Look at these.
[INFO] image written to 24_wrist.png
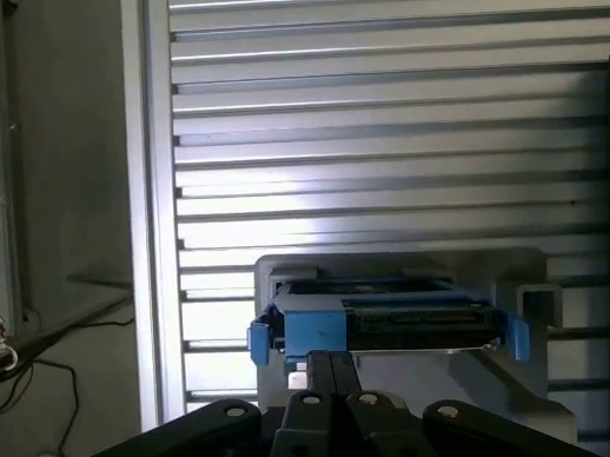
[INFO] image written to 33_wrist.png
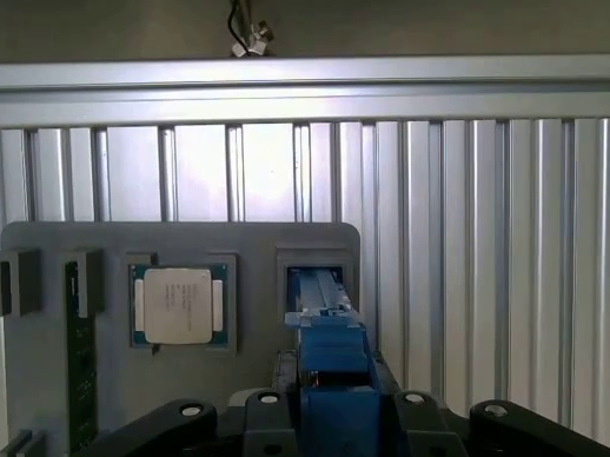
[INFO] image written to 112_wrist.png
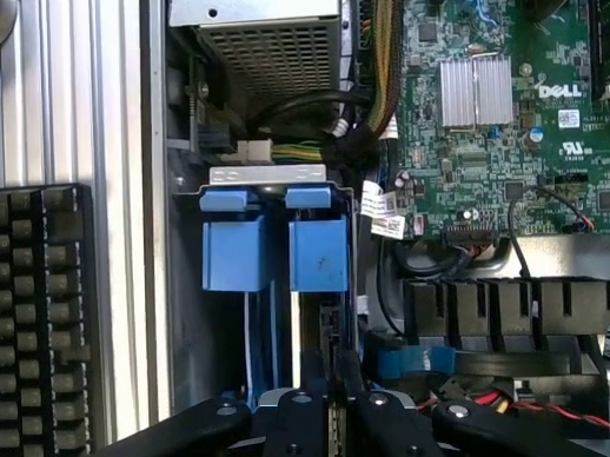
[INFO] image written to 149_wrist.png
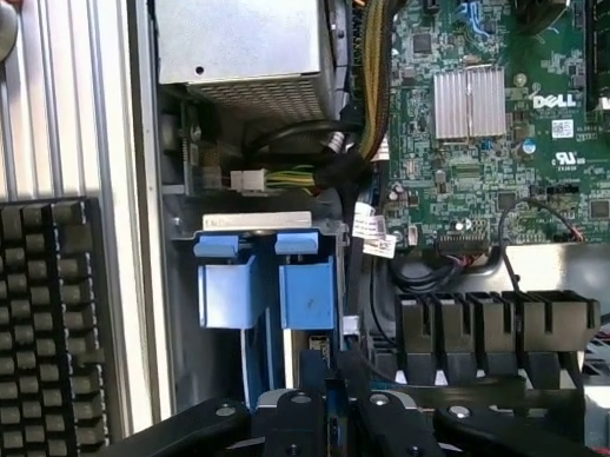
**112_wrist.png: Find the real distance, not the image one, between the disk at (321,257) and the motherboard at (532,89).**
215 mm

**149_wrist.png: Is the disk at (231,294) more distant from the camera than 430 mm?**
no

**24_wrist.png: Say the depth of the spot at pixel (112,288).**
1193 mm

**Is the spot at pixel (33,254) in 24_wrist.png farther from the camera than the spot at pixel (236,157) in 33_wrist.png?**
yes

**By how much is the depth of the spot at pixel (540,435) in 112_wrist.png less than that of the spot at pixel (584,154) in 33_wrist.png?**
190 mm

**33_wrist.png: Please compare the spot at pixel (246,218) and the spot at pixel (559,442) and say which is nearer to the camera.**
the spot at pixel (559,442)

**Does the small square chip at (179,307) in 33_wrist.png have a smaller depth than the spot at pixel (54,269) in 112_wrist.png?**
yes

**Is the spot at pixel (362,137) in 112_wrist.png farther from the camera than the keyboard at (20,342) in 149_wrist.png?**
no

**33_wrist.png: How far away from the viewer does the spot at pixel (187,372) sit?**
269 mm

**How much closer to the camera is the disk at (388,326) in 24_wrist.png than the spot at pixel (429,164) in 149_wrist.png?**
115 mm

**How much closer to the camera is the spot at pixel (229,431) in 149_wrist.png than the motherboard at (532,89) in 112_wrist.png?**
206 mm

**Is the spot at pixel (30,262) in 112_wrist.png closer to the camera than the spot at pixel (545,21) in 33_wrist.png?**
yes

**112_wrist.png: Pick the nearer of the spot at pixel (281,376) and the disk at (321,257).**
the disk at (321,257)

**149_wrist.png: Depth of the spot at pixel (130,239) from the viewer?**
363 mm

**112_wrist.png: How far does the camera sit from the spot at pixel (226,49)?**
189 mm

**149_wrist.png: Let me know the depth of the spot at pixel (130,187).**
360 mm

